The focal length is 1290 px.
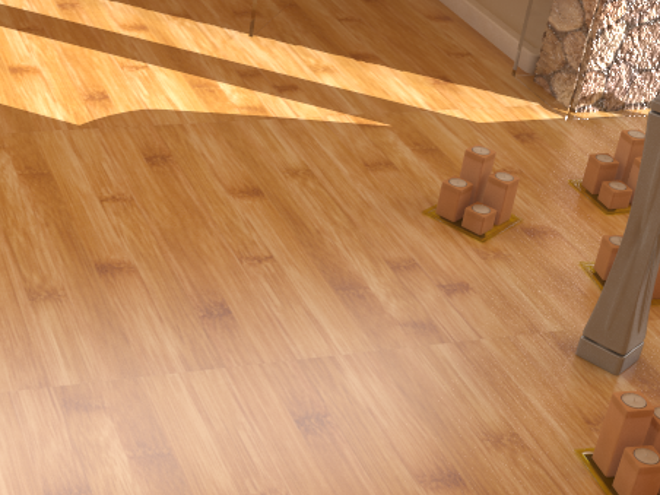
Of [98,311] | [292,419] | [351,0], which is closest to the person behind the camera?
[292,419]

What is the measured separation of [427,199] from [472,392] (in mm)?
616

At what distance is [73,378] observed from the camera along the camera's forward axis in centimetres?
192

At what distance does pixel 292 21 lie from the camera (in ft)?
10.9

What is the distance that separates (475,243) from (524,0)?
1374 mm

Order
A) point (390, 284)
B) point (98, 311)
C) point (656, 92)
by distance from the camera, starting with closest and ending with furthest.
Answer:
point (98, 311) < point (390, 284) < point (656, 92)

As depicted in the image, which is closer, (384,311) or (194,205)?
(384,311)

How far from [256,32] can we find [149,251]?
1031 millimetres

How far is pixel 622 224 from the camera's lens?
260 cm

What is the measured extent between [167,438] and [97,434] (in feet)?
0.33

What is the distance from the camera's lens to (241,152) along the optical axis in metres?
2.63

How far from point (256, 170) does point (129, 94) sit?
1.34 ft

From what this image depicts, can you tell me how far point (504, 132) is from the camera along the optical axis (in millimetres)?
2897

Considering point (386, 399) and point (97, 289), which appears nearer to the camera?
point (386, 399)

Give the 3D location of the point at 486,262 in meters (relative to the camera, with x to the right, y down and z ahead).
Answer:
(0.28, 0.03, 2.40)

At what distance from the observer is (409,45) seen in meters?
3.26

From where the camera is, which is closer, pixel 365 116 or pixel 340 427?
pixel 340 427

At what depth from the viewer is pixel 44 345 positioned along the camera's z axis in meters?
1.97

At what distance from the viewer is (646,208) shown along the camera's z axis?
2029 mm

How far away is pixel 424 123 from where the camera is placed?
2.88m

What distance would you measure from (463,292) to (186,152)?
0.66 m

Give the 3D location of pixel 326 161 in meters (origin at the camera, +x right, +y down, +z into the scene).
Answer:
(-0.01, -0.18, 2.65)

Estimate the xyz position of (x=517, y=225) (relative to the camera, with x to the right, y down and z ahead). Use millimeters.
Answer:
(355, -42, 2534)
